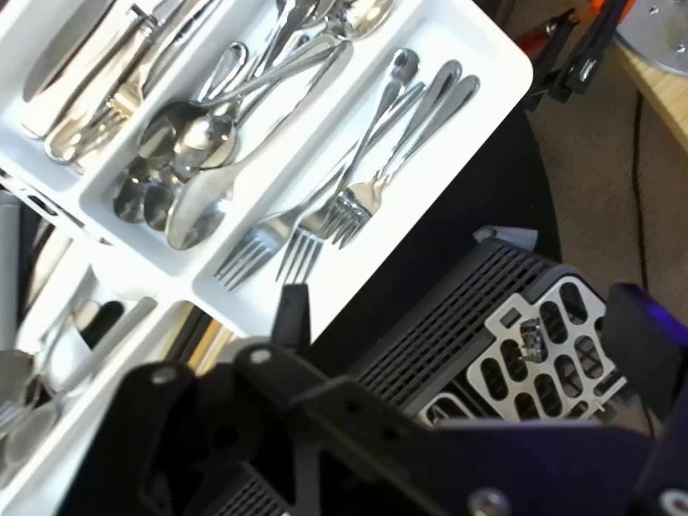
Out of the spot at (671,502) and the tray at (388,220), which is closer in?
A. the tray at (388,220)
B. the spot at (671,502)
B.
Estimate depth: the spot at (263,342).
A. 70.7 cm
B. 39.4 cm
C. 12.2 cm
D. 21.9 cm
C.
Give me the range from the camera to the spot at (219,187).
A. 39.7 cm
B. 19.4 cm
A.
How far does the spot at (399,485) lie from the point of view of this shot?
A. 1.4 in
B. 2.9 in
B.
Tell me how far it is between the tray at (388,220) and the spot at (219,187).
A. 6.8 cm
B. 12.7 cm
B.
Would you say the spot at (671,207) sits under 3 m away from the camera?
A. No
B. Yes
B.
